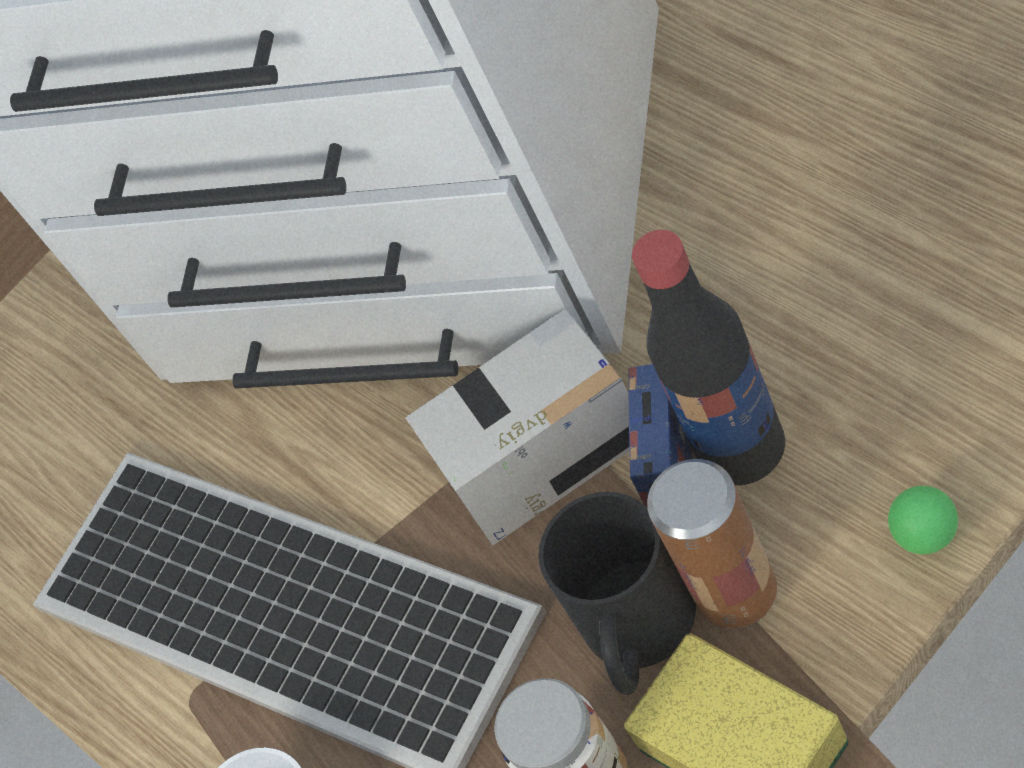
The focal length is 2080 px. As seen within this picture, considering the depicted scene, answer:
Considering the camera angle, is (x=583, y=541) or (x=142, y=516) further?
(x=142, y=516)

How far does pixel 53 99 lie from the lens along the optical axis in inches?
47.15

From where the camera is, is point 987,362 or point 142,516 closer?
point 987,362

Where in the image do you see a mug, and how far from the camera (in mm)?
[605, 566], 1352 mm

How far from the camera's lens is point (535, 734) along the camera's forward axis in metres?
1.212

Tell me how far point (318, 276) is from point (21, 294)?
1.215 feet

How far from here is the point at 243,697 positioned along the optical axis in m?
1.395

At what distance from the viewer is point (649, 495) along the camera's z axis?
123.1 centimetres

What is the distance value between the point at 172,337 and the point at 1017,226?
1.948 feet

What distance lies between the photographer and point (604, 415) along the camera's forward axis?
136.3 centimetres

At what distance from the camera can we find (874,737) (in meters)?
2.134

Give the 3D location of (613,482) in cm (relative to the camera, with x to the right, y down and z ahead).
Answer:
(6.8, 6.6, 139.8)

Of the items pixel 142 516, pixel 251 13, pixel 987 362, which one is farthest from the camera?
pixel 142 516

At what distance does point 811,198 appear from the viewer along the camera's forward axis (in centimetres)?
147.2

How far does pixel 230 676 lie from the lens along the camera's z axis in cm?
139.4

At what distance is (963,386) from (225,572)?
0.514 m

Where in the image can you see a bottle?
[707, 365]

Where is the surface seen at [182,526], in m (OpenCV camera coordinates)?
(-0.232, 0.100, 1.466)

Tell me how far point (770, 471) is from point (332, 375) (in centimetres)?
30.9
